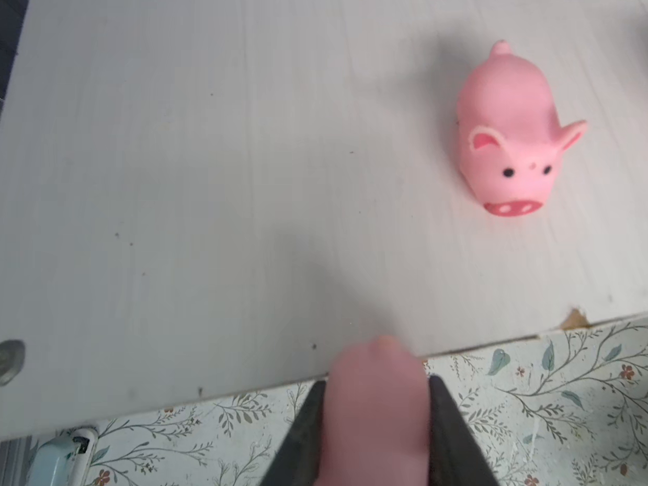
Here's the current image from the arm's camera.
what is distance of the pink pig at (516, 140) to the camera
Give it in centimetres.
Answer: 10.1 centimetres
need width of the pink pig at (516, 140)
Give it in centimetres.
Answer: 3.7 centimetres
